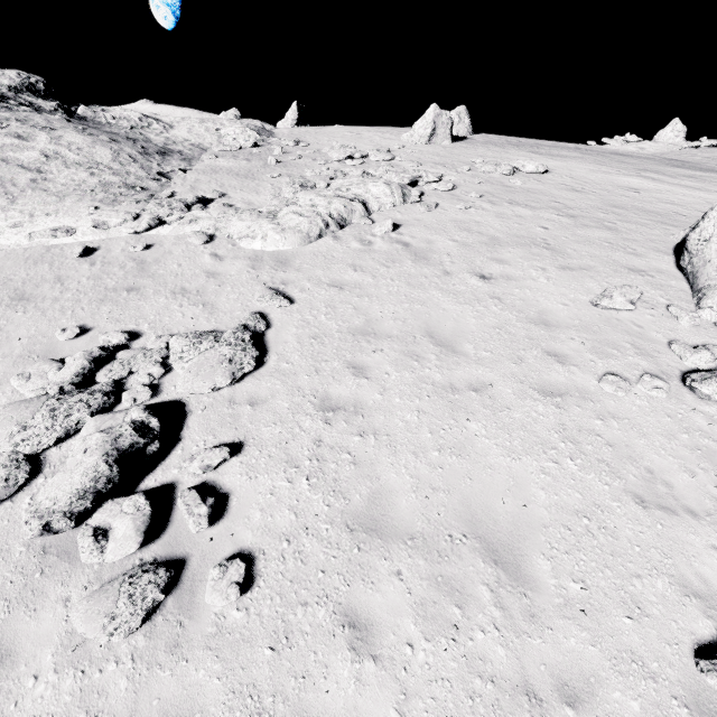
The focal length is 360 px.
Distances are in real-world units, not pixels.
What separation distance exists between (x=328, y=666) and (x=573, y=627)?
2.87 metres

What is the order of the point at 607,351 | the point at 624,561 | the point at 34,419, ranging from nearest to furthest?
the point at 624,561, the point at 34,419, the point at 607,351

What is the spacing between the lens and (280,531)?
506 cm

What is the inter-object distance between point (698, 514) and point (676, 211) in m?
13.8

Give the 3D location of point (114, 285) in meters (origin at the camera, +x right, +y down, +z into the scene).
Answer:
(-6.73, -2.03, 9.91)

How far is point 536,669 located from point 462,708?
0.93 metres

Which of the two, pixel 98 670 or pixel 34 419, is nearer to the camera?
pixel 98 670

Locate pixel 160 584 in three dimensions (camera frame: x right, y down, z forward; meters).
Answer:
(-2.48, 2.84, 4.50)

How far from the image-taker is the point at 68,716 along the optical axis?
3.78 m

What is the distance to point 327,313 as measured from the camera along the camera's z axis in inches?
346

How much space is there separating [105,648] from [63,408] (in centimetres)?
403

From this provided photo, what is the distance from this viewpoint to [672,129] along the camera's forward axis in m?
42.9

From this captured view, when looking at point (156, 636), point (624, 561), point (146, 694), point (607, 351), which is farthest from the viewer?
point (607, 351)

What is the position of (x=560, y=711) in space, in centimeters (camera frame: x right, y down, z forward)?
(209, 366, 371)

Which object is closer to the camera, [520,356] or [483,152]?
[520,356]

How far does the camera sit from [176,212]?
1344 centimetres

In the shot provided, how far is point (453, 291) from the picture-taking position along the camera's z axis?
30.8ft

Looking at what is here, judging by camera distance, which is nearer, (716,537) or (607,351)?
(716,537)

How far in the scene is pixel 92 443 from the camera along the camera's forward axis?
18.3 ft

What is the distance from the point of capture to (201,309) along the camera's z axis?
900 centimetres

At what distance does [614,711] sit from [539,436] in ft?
11.0

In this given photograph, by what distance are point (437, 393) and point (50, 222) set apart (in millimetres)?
14298

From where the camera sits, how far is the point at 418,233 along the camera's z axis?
40.2 feet
